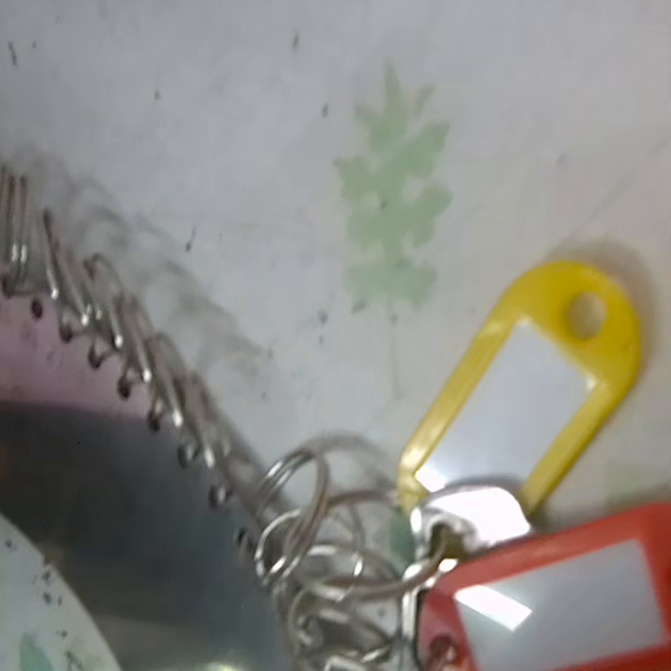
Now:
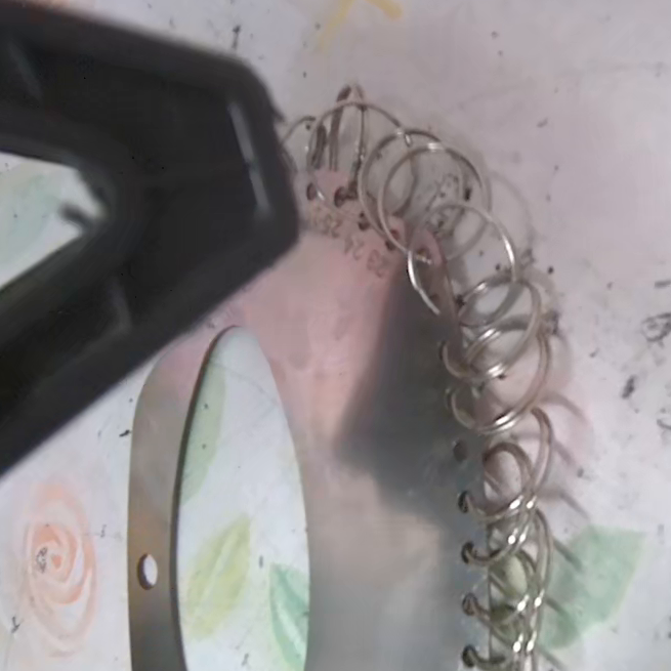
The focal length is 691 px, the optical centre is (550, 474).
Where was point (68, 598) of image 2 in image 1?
out of view
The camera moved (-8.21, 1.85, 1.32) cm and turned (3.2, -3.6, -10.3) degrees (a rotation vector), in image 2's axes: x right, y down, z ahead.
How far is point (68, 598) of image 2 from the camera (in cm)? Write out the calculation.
In image 1: out of view, so can't triangulate
Estimated depth ≈ 20.6 cm
